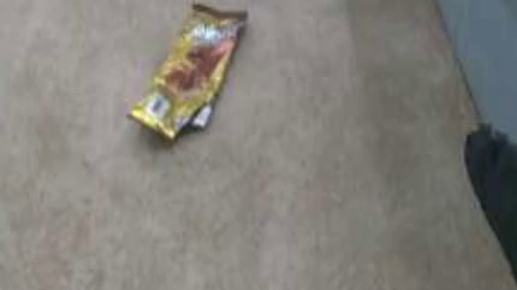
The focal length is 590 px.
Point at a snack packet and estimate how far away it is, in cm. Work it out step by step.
Location: (189, 80)
Edges: (170, 54), (221, 85)
Size in pixels = √((221 − 170)² + (85 − 54)²) = 60 px
Actual size ≈ 7.2 cm
Depth = focal length × actual size / size in pixels = 590 × 7.2 / 60 = 70.8 cm
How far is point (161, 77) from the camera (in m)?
0.67
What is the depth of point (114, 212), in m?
0.57
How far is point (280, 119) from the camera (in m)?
0.63
